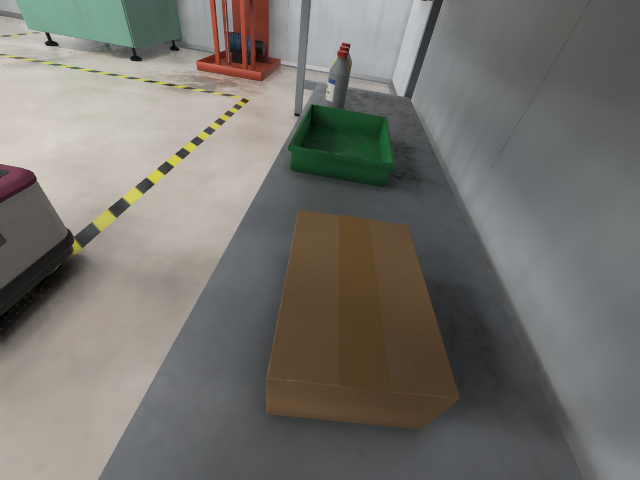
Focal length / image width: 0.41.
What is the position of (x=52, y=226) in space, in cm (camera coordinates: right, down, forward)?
(-55.6, -2.8, 57.8)

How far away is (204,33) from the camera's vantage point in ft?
8.282

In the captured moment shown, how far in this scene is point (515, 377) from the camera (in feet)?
1.267

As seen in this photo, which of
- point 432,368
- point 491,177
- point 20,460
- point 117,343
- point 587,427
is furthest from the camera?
point 491,177

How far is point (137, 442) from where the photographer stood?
0.281m

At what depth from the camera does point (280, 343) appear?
0.897 ft

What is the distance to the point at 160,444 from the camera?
0.282 m

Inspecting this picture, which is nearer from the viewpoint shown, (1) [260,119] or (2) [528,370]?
(2) [528,370]

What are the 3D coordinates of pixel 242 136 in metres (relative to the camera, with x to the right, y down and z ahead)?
(-0.370, -0.494, 1.327)

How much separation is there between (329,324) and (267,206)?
0.370m

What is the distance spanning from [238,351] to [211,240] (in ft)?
1.609

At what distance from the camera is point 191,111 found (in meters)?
1.475

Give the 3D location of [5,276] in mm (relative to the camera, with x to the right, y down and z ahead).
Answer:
(-573, 67, 507)

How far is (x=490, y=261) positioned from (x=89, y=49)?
3024mm

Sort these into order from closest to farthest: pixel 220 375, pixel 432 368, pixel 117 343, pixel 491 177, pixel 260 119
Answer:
pixel 432 368, pixel 220 375, pixel 117 343, pixel 491 177, pixel 260 119

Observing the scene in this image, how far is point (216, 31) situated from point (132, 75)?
671 millimetres

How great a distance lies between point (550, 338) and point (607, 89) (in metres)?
0.389

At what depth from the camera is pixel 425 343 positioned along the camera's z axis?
294mm

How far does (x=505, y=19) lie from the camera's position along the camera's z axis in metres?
0.751

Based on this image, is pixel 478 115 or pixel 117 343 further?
pixel 478 115

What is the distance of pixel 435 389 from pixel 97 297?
0.692m

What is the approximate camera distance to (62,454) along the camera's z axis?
1.362 feet

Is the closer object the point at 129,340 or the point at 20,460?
the point at 20,460
